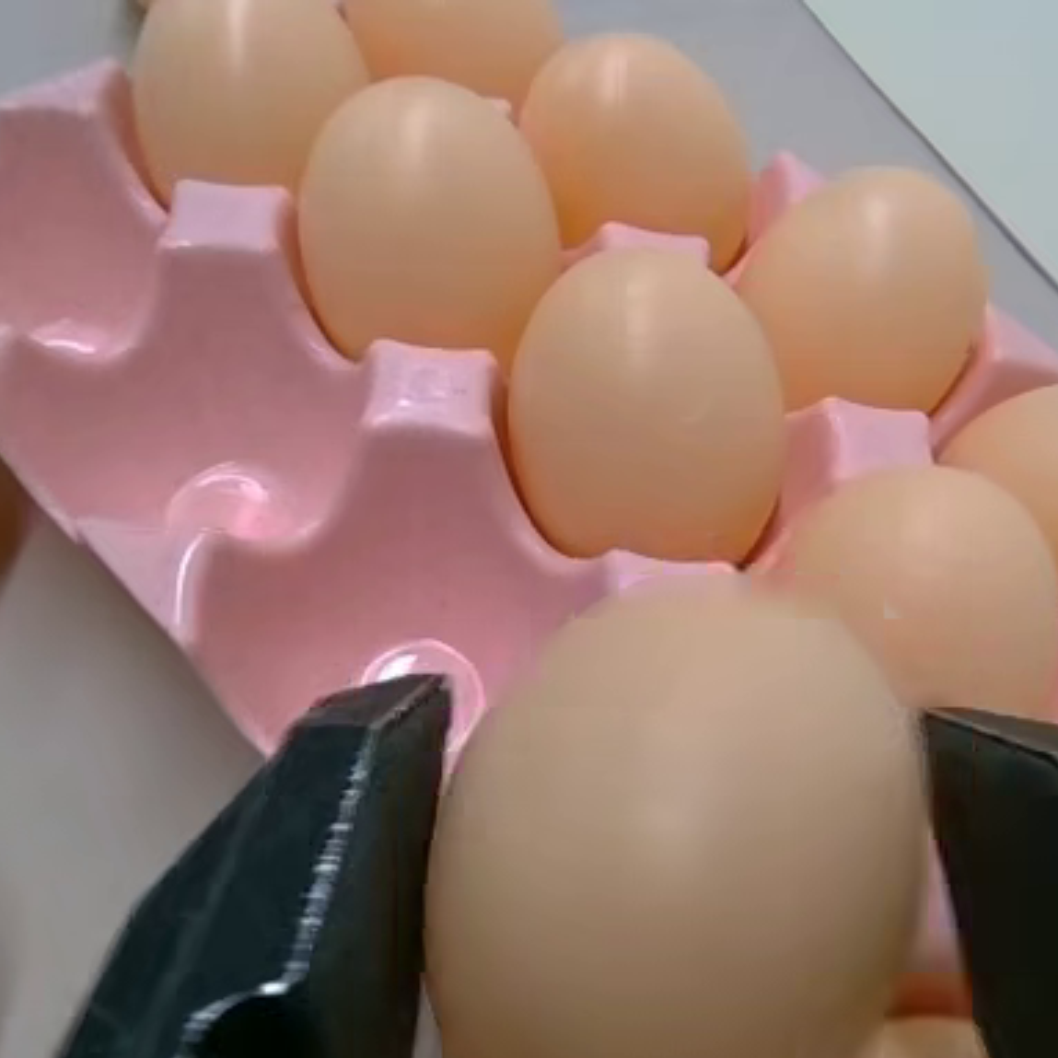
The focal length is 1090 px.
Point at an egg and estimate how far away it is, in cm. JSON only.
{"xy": [675, 854], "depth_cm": 7.7}
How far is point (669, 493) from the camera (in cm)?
13.8
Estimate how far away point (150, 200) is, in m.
0.172
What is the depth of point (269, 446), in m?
0.160
